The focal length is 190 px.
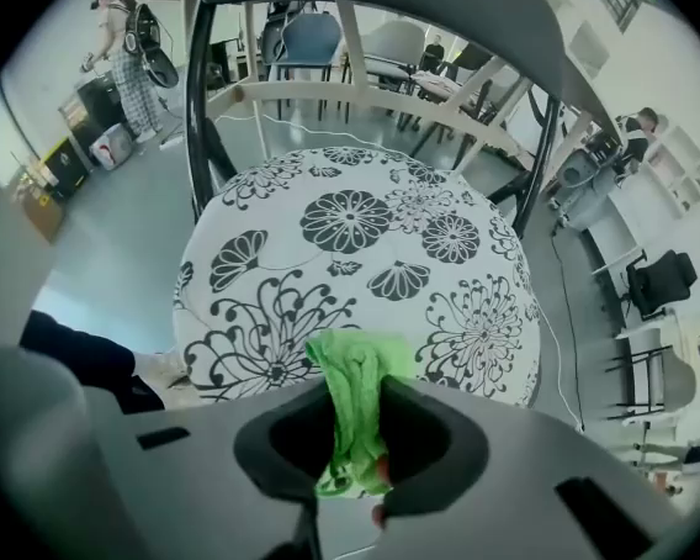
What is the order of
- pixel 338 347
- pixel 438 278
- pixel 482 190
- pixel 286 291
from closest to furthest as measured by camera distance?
pixel 338 347 → pixel 286 291 → pixel 438 278 → pixel 482 190

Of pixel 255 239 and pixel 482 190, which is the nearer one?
pixel 255 239

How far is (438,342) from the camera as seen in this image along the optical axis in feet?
0.493

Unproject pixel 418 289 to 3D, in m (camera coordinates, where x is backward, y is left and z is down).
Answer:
(-0.171, -0.066, 0.009)

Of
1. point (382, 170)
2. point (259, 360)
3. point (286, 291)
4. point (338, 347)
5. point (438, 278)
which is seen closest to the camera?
point (338, 347)

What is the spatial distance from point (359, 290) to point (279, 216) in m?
0.107

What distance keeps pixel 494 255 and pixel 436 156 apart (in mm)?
1313

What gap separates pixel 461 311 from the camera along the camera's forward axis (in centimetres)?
16.4

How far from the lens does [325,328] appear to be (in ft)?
0.475

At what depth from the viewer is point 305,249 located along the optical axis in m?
0.169

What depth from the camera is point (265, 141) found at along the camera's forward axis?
0.685 metres

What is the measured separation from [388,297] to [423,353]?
58 mm

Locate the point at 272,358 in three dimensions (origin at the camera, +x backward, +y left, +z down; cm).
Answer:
(-12.6, 5.7, 5.7)

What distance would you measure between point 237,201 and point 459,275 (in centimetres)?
23.9

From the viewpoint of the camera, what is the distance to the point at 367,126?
115.1 centimetres

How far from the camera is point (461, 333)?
155mm

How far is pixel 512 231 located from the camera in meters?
0.215

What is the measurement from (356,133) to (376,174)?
1.192m

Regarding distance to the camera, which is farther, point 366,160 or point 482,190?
point 482,190

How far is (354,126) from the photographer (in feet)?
3.686

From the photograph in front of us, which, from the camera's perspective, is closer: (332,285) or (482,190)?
(332,285)

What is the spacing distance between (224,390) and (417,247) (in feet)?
0.709

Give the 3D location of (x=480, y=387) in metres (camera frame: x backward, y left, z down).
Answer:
(-0.135, -0.120, 0.101)
